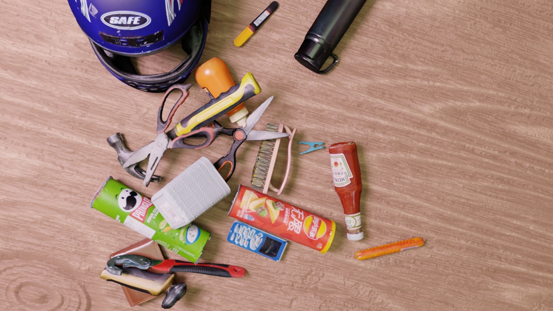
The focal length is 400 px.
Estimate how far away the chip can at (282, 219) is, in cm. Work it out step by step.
Opposite edges: (233, 200), (333, 239)
Physical size across the view ≈ 22.0 cm
Size in the image = sqrt((333 - 233)^2 + (239 - 200)^2) = 107 px
Depth = focal length * physical size / size in the image = 400 * 22.0 / 107 = 82.2 cm
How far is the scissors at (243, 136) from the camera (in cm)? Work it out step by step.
Opposite edges: (214, 166), (289, 134)
Physical size across the view ≈ 16.1 cm
Size in the image = sqrt((289 - 214)^2 + (166 - 134)^2) = 82 px
Depth = focal length * physical size / size in the image = 400 * 16.1 / 82 = 78.5 cm
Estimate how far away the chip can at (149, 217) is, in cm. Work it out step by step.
Opposite edges: (97, 190), (203, 248)
Physical size across the view ≈ 24.1 cm
Size in the image = sqrt((203 - 97)^2 + (248 - 190)^2) = 121 px
Depth = focal length * physical size / size in the image = 400 * 24.1 / 121 = 79.7 cm
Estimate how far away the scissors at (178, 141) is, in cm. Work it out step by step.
Opposite edges: (143, 180), (220, 128)
Physical size across the view ≈ 17.6 cm
Size in the image = sqrt((220 - 143)^2 + (180 - 128)^2) = 93 px
Depth = focal length * physical size / size in the image = 400 * 17.6 / 93 = 75.7 cm
